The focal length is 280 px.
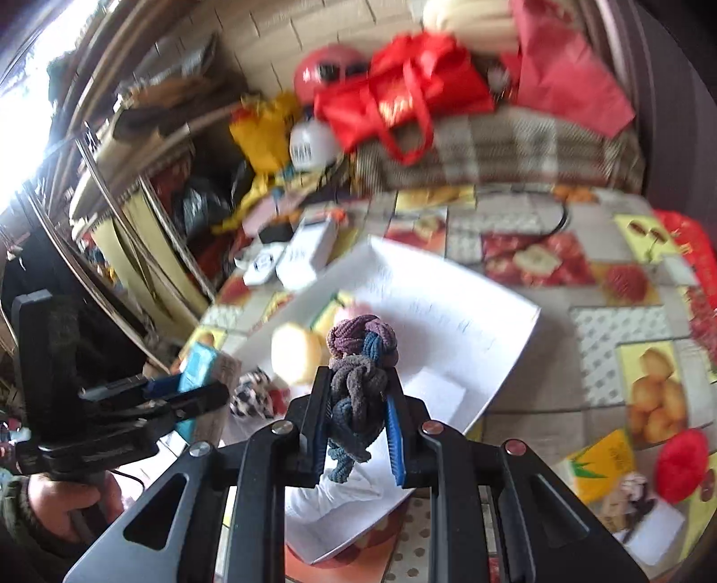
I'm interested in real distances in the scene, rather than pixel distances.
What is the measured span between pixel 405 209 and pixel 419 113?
20.9 centimetres

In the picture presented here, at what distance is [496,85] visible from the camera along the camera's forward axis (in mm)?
467

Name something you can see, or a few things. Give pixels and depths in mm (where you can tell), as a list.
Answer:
- knotted rope ball [359, 372]
- bench [538, 404]: 200 mm

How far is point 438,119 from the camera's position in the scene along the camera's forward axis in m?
0.48

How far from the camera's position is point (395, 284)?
35.3 centimetres

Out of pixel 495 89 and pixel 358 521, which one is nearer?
pixel 358 521

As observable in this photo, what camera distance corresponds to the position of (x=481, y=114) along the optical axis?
451 mm

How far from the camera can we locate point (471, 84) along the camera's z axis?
0.41m

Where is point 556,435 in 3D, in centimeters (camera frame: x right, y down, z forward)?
(17.5, 11.5, 17.4)

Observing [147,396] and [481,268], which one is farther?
[481,268]

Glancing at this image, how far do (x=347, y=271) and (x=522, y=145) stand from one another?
0.47 meters

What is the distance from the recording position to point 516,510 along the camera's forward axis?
0.139 feet

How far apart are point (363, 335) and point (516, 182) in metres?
0.59

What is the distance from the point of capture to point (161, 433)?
0.11 metres

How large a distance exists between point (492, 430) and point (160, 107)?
1.00m

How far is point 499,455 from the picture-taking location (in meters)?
0.06

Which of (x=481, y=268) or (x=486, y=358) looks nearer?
(x=486, y=358)

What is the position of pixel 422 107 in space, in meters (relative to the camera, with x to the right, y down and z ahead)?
(0.131, -0.385, 0.431)
